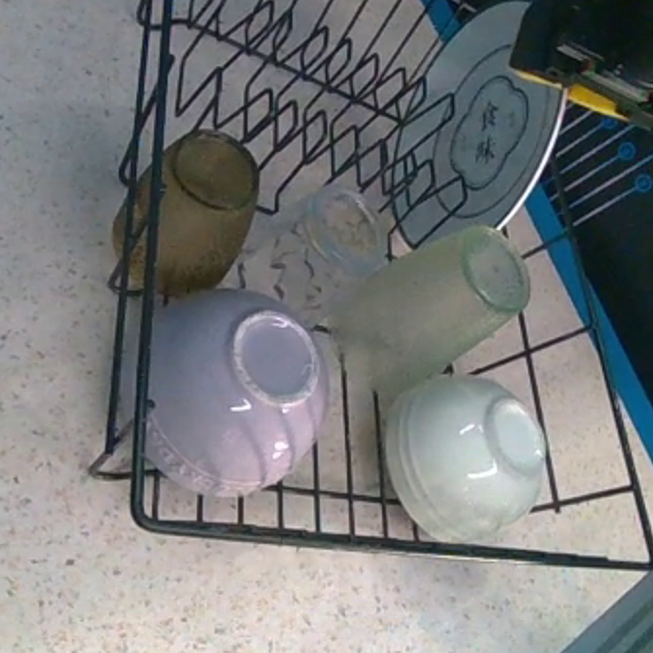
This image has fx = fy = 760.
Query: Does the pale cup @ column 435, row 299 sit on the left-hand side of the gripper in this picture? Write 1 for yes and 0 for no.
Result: 0
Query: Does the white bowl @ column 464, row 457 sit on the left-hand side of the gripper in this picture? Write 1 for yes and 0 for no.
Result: 0
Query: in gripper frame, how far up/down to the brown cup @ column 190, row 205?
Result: 5.1 cm down
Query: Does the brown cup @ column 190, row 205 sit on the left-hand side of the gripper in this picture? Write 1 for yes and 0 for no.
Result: 1
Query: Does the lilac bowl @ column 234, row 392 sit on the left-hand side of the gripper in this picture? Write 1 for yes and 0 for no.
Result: 1
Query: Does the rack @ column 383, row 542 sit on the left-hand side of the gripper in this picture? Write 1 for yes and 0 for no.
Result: 0
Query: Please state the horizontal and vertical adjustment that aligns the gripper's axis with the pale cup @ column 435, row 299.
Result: 5.7 cm right and 11.7 cm down
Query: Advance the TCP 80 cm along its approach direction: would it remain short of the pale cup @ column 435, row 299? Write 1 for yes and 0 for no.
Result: 0
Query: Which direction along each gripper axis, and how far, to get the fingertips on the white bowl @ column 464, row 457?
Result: 7.8 cm right, 20.8 cm down and 30.0 cm forward
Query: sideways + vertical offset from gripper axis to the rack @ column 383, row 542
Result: 2.2 cm right and 17.6 cm down
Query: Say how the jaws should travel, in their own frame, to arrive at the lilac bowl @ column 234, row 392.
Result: 4.8 cm left, 12.4 cm down and 23.9 cm forward
